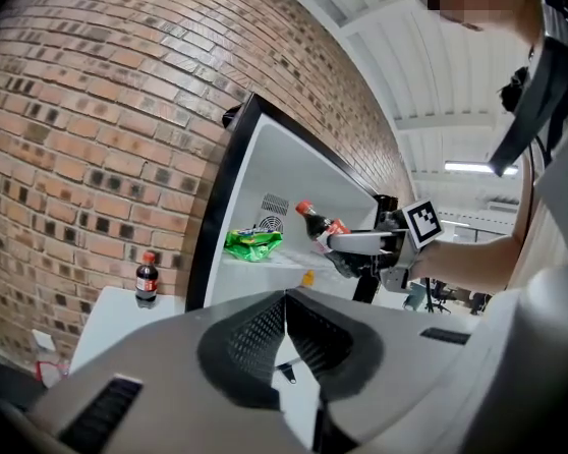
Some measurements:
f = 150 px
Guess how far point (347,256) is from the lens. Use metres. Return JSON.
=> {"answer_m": 0.25}
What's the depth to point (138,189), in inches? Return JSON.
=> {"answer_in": 13}
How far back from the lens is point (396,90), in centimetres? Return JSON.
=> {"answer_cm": 123}
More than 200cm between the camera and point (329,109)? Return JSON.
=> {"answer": false}
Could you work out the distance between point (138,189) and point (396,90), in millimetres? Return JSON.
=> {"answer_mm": 2589}
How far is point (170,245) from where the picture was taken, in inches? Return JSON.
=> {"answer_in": 16}
